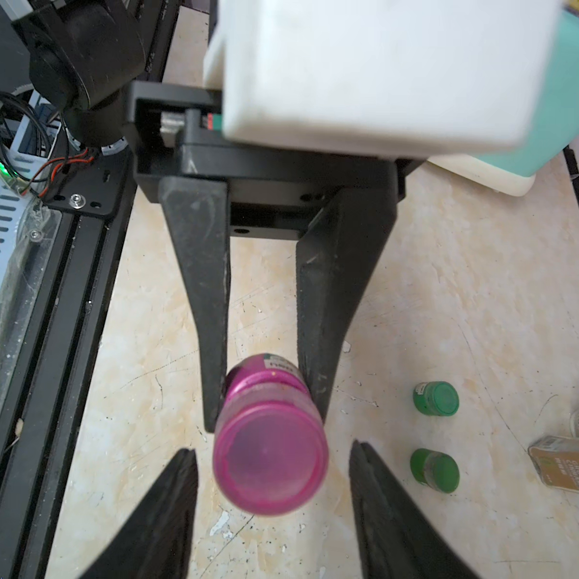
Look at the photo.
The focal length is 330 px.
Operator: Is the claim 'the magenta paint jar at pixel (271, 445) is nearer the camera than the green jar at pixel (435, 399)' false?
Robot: no
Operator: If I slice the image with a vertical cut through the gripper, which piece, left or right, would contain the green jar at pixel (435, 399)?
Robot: right
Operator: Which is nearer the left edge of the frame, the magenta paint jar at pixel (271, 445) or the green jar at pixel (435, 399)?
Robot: the magenta paint jar
